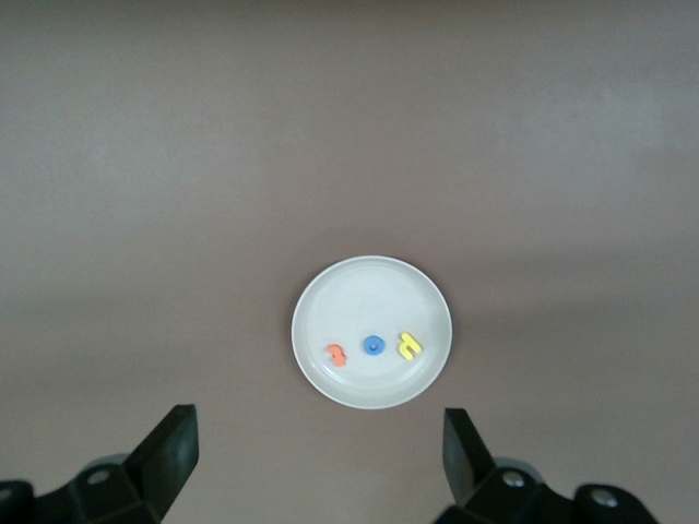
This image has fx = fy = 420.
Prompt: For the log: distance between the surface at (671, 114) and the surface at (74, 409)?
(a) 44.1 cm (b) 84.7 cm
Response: b

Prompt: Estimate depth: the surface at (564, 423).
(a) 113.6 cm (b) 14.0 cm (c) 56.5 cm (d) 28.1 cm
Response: c

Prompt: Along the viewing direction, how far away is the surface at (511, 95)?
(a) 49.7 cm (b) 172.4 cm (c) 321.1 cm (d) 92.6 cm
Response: a

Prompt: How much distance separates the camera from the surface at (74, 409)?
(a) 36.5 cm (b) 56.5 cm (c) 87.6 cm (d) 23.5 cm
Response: b

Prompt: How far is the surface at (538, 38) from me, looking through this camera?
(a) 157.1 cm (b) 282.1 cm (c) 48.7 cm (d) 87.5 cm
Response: c

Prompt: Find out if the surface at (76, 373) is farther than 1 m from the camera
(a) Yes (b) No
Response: b

